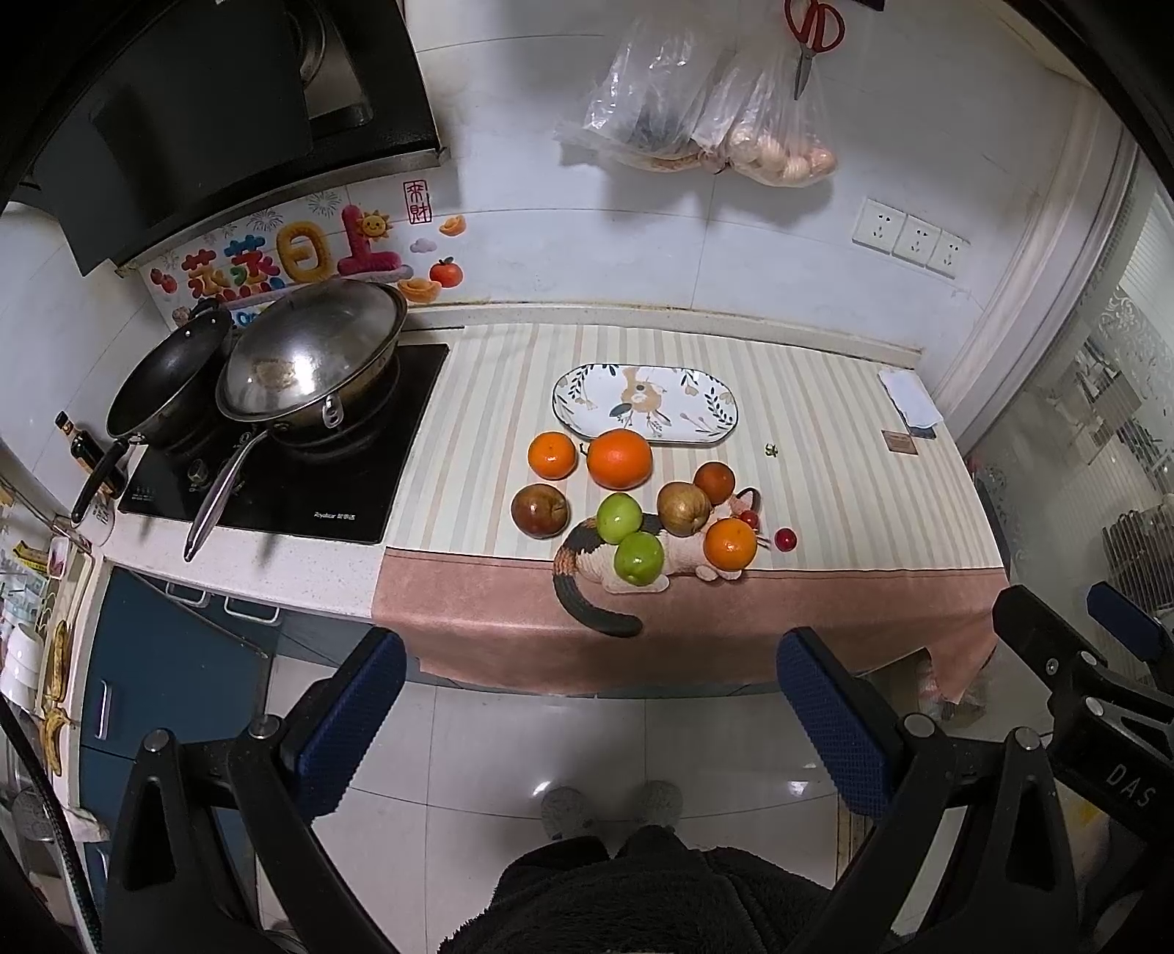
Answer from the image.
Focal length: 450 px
> Someone meant to say 'the left one' of the wok and the brown apple, as the camera sees them, but said 'the right one' by mistake. Which did they intend, the wok or the brown apple?
A. the wok B. the brown apple
A. the wok
> Would a leftward swipe starting at the wok, as seen by the camera, head toward the cherry tomato near (x=786, y=540)?
A. no B. yes
A. no
> Listing them right to left as the camera sees them, which should I name first, the cherry tomato near (x=786, y=540) or the brown apple?
A. the cherry tomato B. the brown apple
A. the cherry tomato
